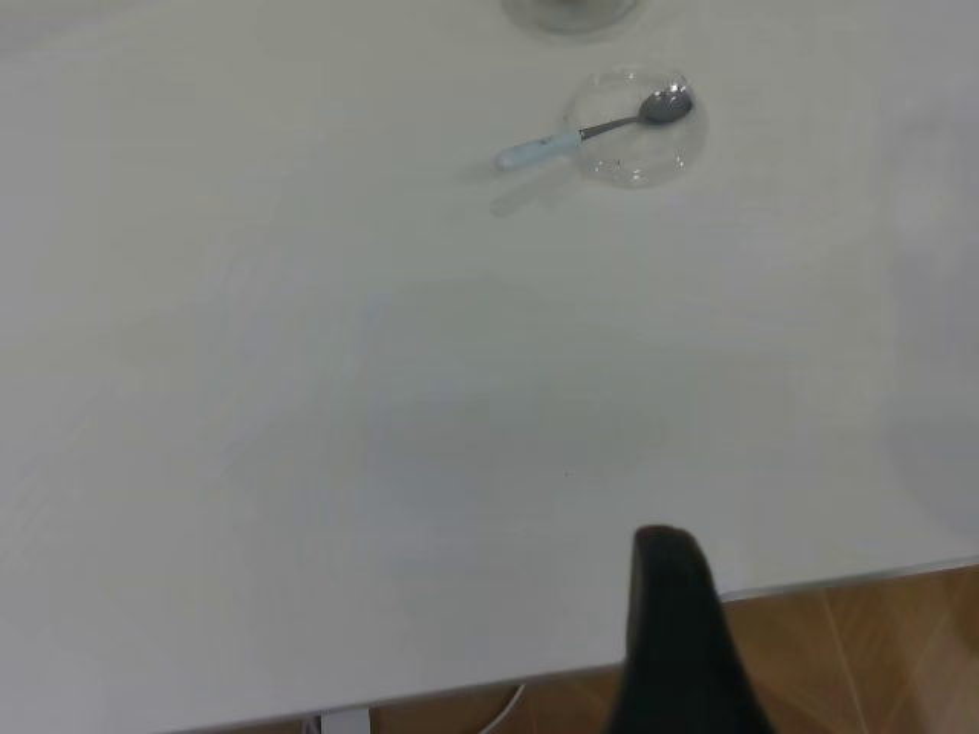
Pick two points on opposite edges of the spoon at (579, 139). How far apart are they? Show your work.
True span ≈ 12.8 cm
Endpoints: (503, 170), (692, 94)
Span in pixels = √((692 - 503)² + (170 - 94)²) = 204 px
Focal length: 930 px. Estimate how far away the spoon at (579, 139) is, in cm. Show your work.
Distance from the camera = focal length · true span / span in pixels = 930 · 12.8 / 204 = 58.4 cm
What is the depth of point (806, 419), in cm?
49.1
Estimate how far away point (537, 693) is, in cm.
126.0
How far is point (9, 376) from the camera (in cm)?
52.2
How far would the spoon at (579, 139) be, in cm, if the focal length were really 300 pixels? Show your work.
Distance from the camera = focal length · true span / span in pixels = 300 · 12.8 / 204 = 18.8 cm
